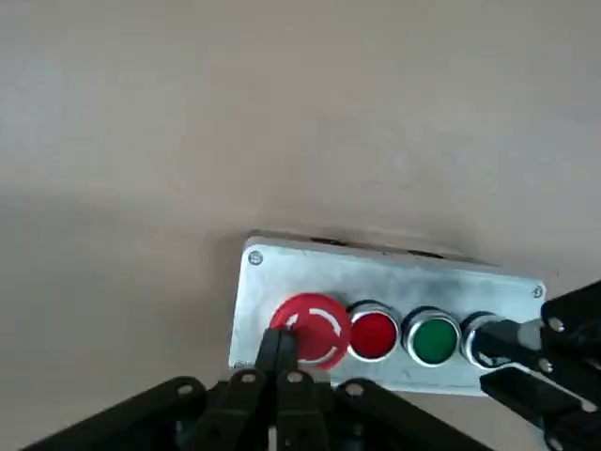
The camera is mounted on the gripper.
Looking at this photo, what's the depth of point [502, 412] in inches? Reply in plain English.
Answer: 11.0 inches.
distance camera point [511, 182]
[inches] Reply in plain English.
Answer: 10.2 inches from the camera.
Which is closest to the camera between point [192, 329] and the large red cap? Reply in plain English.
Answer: The large red cap is nearer the lens.
